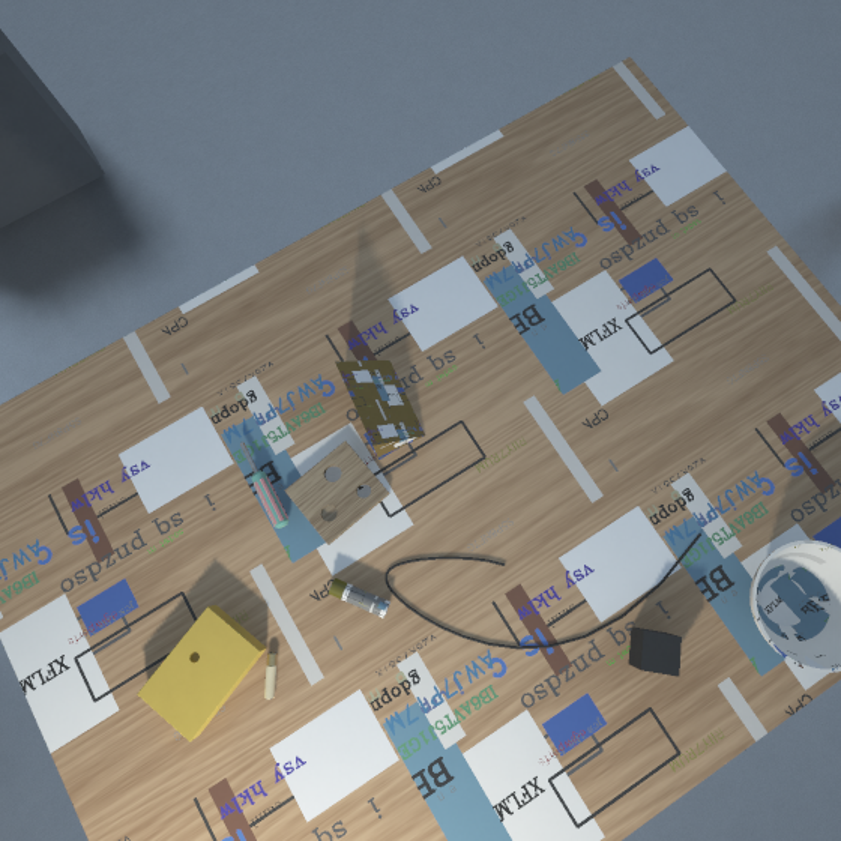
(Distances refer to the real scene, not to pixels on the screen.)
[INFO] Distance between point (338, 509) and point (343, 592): 3 inches
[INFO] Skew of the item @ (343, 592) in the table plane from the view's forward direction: 65 deg
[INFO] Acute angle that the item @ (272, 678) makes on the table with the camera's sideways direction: 89 deg
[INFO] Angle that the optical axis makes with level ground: 77 deg
